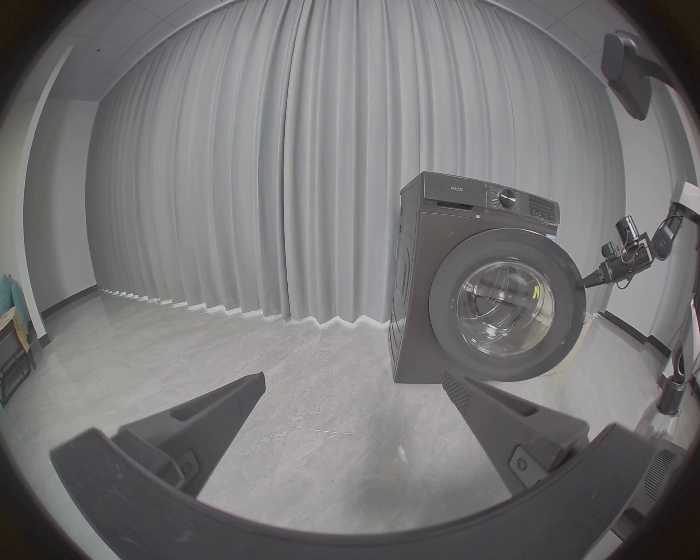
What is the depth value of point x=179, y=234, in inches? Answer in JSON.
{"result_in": 44.0}
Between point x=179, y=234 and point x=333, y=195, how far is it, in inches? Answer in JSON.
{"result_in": 47.2}
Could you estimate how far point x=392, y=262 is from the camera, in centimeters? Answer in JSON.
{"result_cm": 110.6}
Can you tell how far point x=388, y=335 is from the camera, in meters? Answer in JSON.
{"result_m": 1.130}
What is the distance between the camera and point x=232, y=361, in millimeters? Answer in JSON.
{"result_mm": 855}
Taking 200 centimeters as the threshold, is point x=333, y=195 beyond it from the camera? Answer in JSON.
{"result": false}
